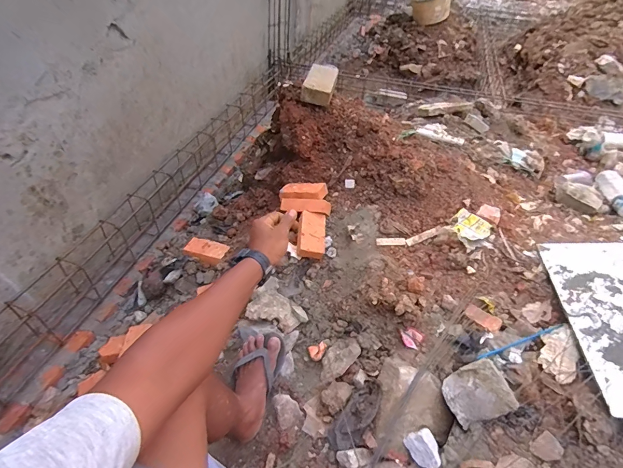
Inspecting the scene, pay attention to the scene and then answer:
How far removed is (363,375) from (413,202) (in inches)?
22.46

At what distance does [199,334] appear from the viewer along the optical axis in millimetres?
445

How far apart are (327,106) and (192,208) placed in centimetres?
78.4

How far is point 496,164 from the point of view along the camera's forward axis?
1444 mm

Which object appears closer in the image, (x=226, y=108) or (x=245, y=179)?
(x=245, y=179)

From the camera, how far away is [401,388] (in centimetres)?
81.0

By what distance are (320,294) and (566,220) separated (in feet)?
2.989

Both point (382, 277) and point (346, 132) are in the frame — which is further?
point (346, 132)

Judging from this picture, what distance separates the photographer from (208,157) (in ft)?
6.615

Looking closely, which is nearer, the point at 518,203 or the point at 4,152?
the point at 4,152

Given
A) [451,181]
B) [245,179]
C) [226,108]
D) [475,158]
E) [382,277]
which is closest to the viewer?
[382,277]

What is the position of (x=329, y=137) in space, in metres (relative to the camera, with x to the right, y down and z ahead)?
(0.068, -0.366, 1.343)

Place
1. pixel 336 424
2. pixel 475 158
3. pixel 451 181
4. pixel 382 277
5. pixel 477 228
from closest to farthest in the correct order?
pixel 336 424 < pixel 382 277 < pixel 477 228 < pixel 451 181 < pixel 475 158

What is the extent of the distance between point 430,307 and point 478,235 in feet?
0.940

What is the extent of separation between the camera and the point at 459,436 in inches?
31.19

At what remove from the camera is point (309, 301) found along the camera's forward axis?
3.441 ft

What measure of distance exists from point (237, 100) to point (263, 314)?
5.574 feet

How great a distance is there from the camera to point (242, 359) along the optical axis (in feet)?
3.016

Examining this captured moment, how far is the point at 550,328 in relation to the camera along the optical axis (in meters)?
0.873

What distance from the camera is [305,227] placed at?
1145 mm

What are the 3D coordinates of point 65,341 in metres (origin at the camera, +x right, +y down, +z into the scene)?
(-0.808, 0.353, 1.158)

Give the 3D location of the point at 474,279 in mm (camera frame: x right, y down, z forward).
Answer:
(460, 129, 996)

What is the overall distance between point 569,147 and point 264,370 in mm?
1776
